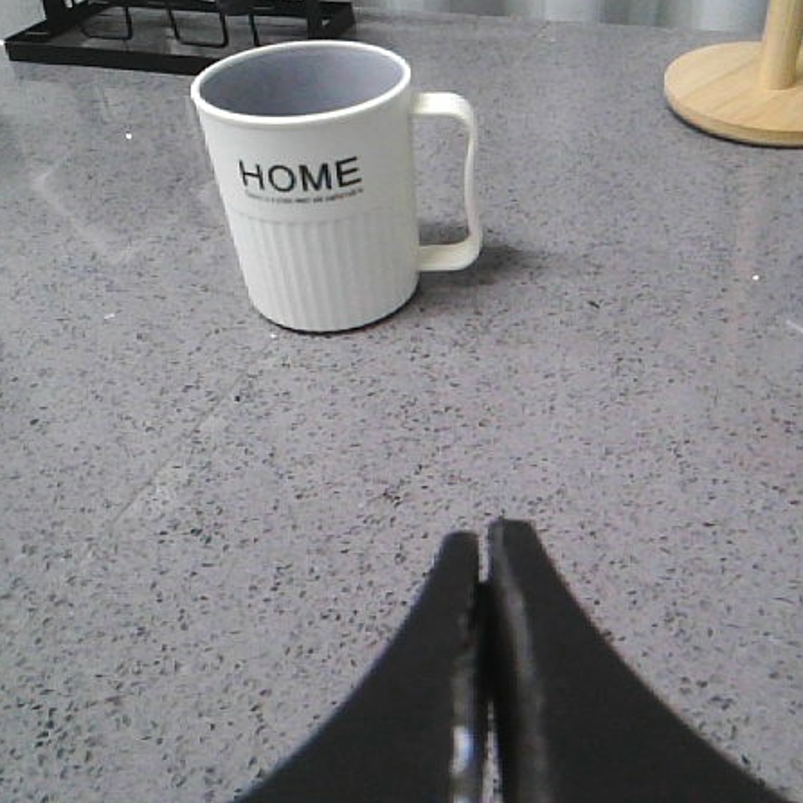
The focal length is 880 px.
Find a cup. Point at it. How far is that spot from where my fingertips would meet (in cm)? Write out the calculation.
Where the fingertips would meet: at (491, 591), depth ≈ 11.7 cm
Cup: at (305, 119), depth ≈ 28.8 cm
Forward = object depth - fingertip depth = 28.8 - 11.7 = 17.1 cm
Right of the fingertips ≈ -6.0 cm
Down from the fingertips ≈ -10.8 cm
Straight-line distance = √(forward² + right² + down²) = √(17.1² + (-6.0)² + (-10.8)²) = 21.1 cm
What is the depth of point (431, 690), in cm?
7.7
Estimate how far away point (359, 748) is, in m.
0.069
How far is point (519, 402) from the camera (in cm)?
32.2
